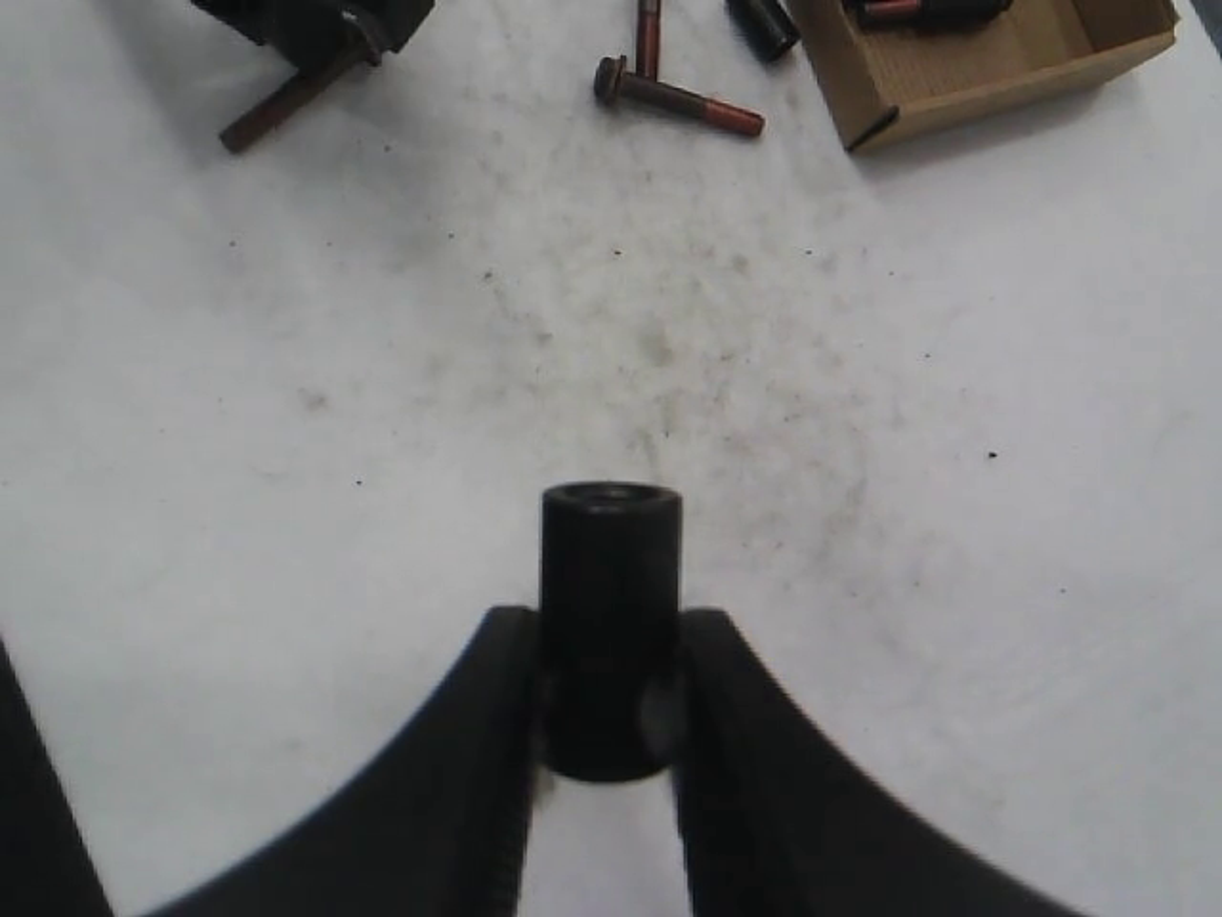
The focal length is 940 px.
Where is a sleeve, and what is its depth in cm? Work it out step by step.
Location: (611, 553)
Edge pixels: (611, 482), (611, 782)
Size in pixels = 782 - 482 = 300 px
Actual size: about 3.6 cm
Distance = focal length * actual size / size in pixels = 940 * 3.6 / 300 = 11.3 cm
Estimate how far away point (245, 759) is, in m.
0.32
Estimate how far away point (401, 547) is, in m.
0.34
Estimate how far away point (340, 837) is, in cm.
6.9
